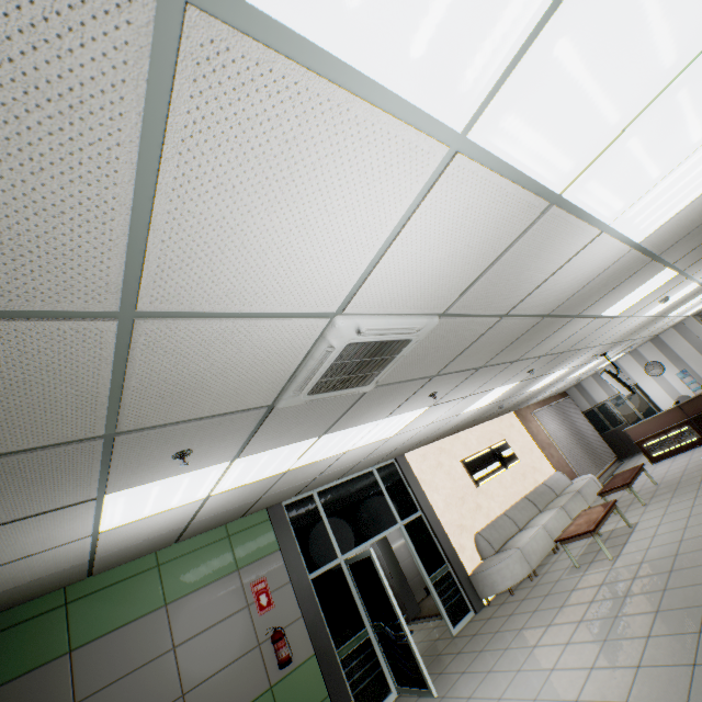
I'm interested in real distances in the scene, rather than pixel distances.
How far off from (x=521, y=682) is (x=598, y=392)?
44.4 ft

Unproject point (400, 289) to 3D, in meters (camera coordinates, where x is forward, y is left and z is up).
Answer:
(2.04, -0.29, 0.36)

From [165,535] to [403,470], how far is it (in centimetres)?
510

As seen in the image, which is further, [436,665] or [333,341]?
[436,665]

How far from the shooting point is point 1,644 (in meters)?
3.83

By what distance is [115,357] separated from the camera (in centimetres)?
148

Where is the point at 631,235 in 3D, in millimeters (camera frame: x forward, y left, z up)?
(3010, -2403, 992)

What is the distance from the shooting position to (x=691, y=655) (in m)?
3.29

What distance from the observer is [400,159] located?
4.21ft

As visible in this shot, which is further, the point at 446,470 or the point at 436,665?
the point at 446,470

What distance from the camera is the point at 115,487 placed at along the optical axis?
8.37 ft

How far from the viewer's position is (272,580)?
548 centimetres

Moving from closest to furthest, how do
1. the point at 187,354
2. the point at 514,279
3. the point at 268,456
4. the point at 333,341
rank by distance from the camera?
the point at 187,354, the point at 333,341, the point at 514,279, the point at 268,456

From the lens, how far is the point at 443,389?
15.4ft

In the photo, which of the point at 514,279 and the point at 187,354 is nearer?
the point at 187,354

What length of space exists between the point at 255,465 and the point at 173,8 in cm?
356

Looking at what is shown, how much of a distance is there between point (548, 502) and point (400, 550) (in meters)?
4.39

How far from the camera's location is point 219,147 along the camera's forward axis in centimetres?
98

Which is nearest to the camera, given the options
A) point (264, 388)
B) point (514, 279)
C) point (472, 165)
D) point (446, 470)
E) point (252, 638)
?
point (472, 165)

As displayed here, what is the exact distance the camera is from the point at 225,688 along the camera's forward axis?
14.7 feet

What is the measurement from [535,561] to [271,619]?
540cm

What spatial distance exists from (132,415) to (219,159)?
1.48m

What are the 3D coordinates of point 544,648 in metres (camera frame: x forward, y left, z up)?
(4.59, -2.53, -3.89)
